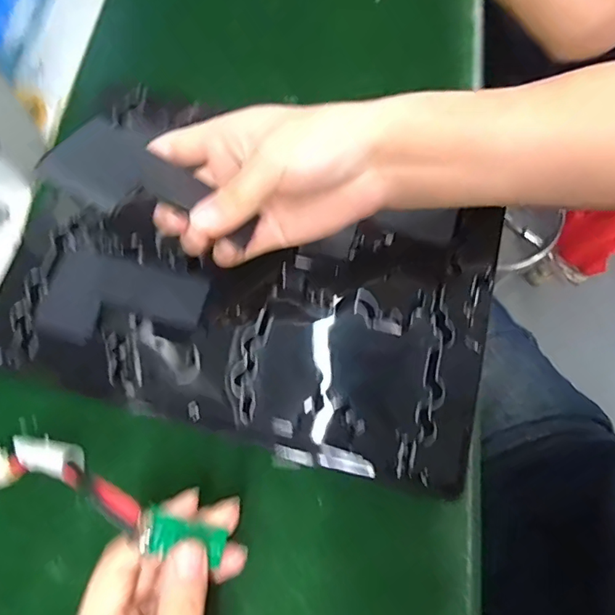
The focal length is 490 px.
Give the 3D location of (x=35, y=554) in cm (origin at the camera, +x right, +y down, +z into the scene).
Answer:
(-14.7, 13.3, 25.6)

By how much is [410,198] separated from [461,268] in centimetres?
7.7

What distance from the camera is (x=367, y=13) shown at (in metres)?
0.41

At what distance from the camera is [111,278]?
1.019ft

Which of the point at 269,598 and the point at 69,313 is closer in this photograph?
the point at 269,598

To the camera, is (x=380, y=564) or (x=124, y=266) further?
(x=124, y=266)

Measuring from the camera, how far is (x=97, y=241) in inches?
12.48

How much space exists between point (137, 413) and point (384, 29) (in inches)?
13.66

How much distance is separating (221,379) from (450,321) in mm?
140

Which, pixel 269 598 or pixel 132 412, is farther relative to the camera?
pixel 132 412

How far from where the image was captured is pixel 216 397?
281 mm

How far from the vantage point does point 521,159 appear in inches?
10.36

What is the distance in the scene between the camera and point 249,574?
0.25 m

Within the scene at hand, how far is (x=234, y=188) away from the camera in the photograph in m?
0.23

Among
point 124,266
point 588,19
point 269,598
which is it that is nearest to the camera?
point 269,598

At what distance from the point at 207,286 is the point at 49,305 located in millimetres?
101

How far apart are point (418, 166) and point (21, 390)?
257 mm

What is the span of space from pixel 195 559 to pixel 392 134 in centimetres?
21.2

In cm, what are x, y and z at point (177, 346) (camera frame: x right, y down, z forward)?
(-7.8, 2.3, 29.0)

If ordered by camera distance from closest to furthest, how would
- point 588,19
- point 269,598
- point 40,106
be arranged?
point 269,598, point 40,106, point 588,19

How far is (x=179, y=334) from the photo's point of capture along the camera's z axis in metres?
0.29

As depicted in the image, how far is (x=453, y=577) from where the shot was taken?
0.26m

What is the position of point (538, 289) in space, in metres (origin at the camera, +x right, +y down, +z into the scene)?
(0.517, -0.039, 1.141)
